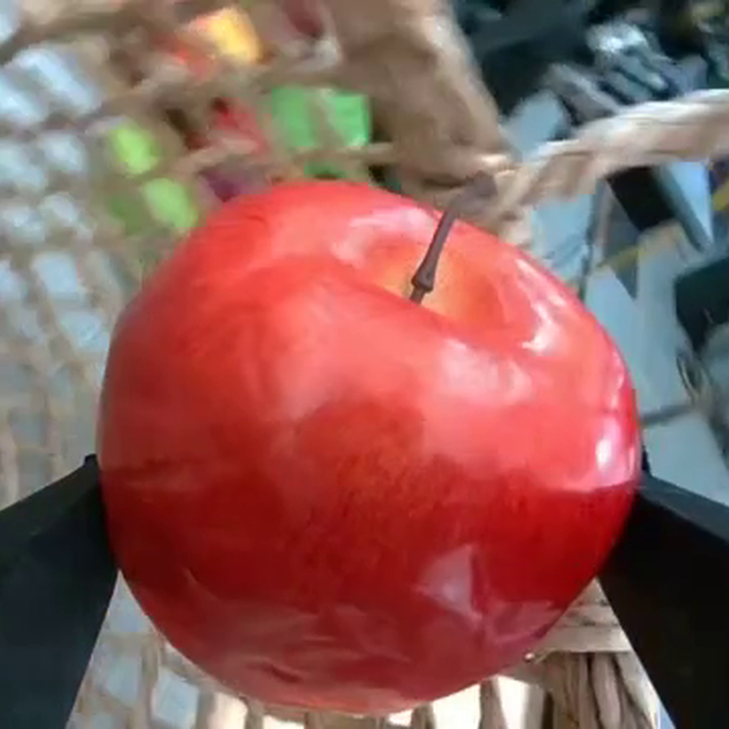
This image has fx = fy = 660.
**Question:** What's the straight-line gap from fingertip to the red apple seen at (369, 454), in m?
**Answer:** 0.034 m

